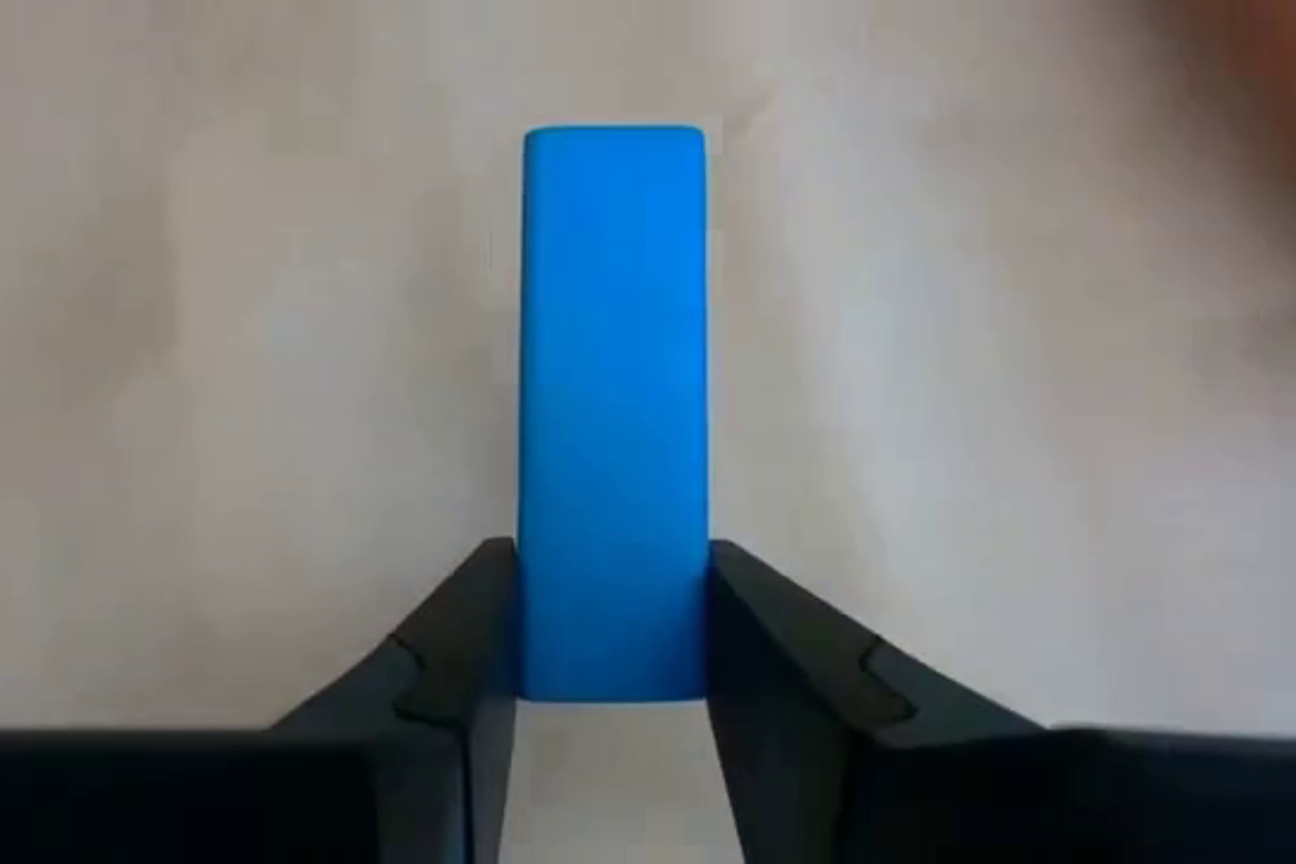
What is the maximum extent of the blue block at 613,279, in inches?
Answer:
2.9 in end to end.
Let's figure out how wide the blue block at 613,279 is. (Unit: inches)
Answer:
Something like 0.9 in.
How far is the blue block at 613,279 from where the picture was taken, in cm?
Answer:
Its depth is about 9.9 cm.
